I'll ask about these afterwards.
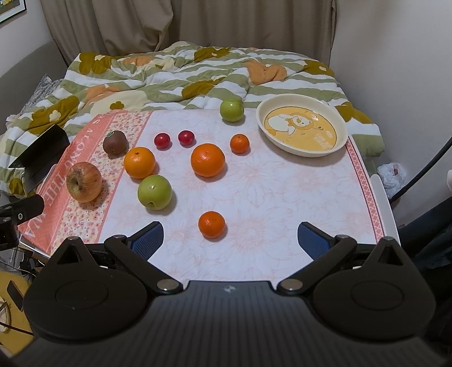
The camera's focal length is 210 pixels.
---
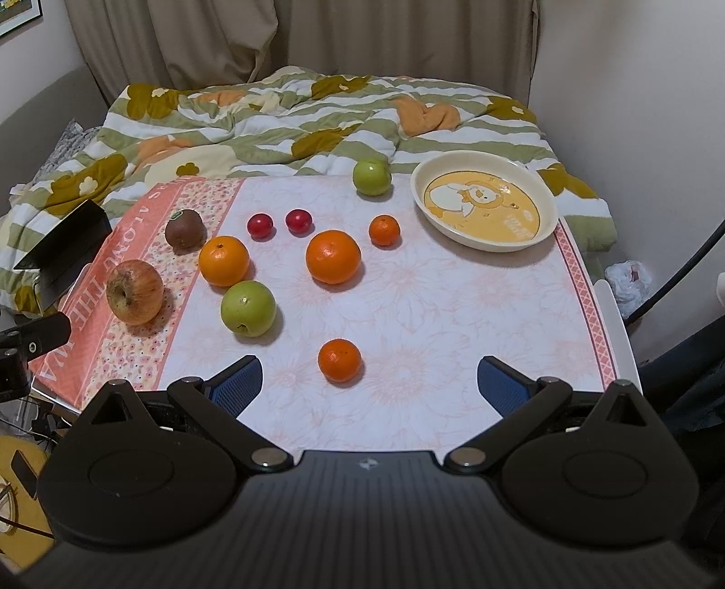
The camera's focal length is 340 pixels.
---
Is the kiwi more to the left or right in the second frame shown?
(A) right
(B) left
(B)

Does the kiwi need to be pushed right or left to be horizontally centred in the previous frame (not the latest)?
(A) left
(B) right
(B)

